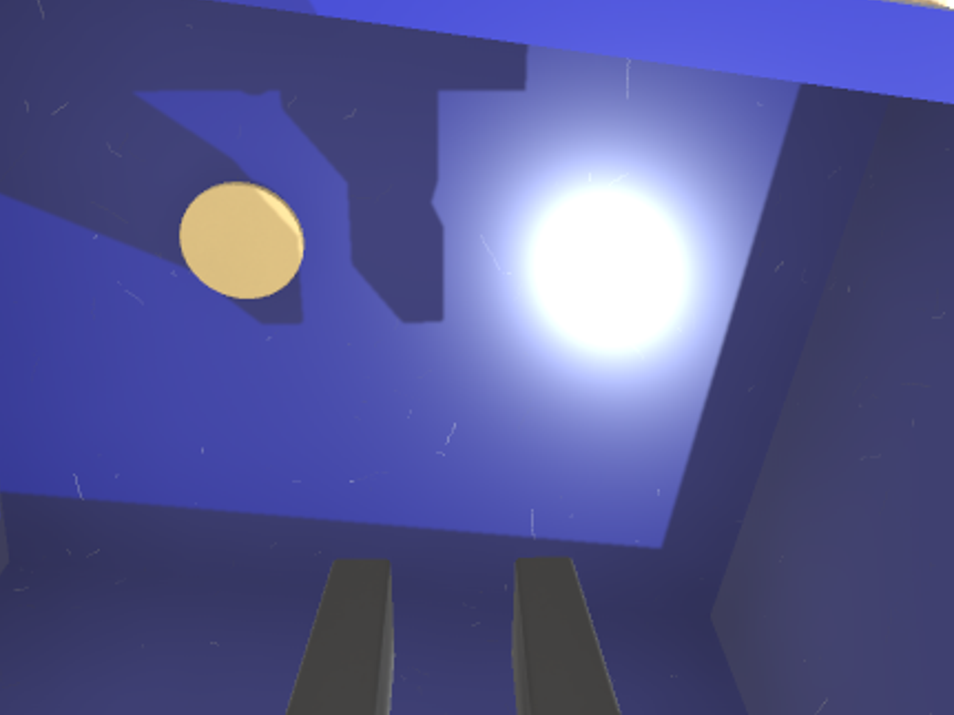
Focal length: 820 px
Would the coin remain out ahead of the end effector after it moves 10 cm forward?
No
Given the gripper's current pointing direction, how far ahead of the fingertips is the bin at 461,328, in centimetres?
6.0 cm
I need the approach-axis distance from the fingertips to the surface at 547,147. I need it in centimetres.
6.0 cm
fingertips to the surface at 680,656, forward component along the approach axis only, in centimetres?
4.9 cm
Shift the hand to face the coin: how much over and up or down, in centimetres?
3.8 cm to the left / 3.3 cm up
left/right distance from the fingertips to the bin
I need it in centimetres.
0.2 cm to the right
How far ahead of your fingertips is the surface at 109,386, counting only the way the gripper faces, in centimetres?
6.0 cm
